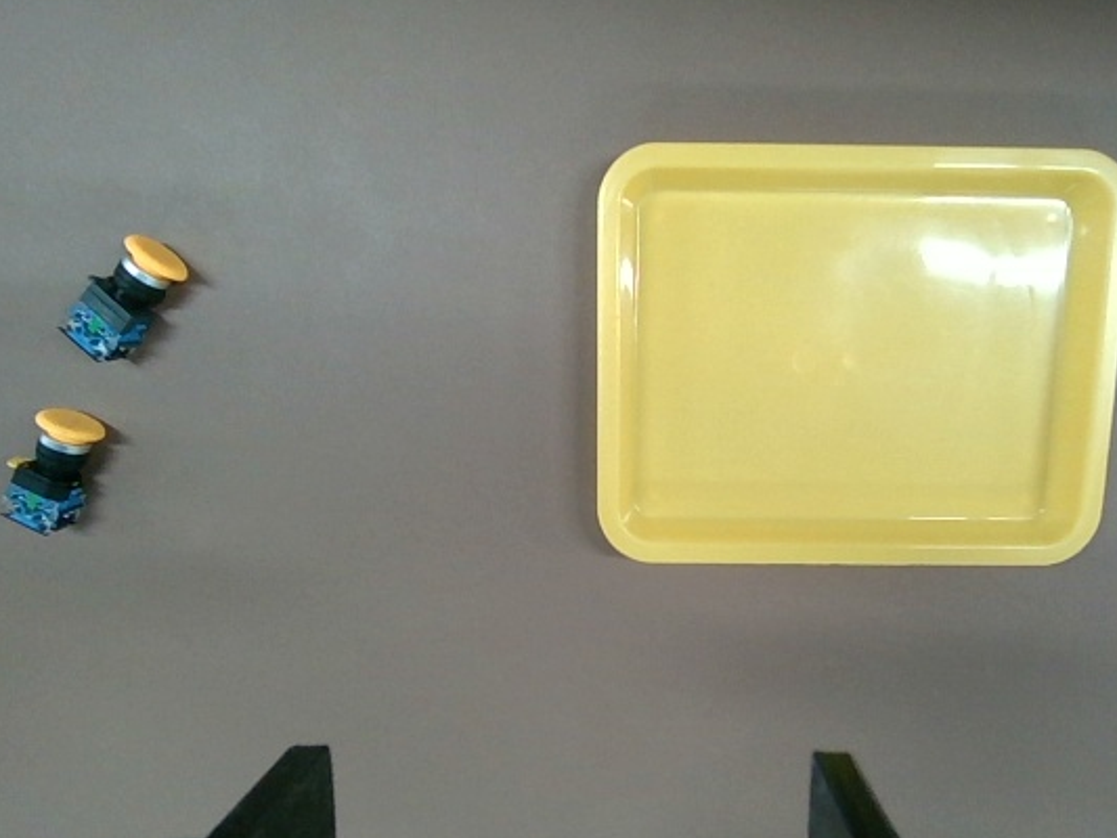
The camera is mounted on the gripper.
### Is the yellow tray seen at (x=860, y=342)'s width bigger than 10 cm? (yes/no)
Yes

